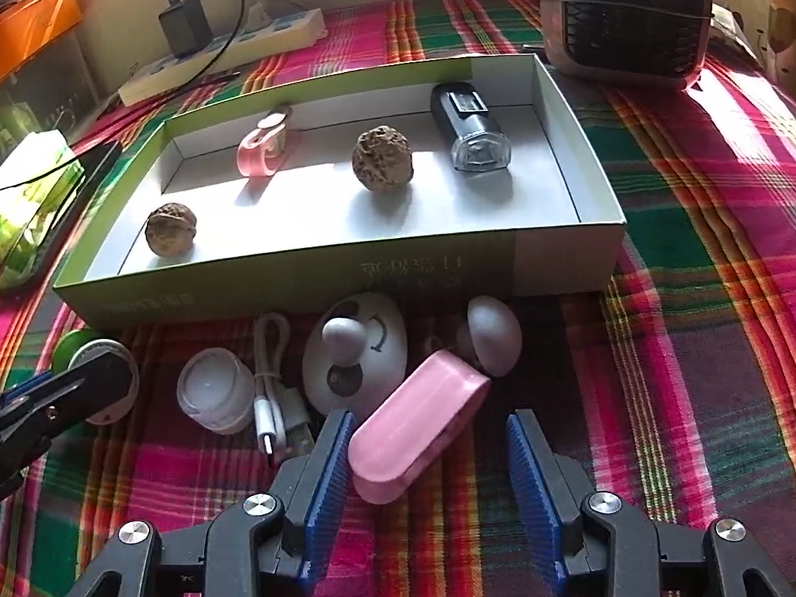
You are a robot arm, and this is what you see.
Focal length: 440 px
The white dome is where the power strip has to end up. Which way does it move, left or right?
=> Right.
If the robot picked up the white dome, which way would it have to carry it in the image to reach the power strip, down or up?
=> Up.
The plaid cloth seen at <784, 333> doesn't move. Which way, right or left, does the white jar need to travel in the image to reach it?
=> Right.
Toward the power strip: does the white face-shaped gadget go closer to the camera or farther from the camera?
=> Farther.
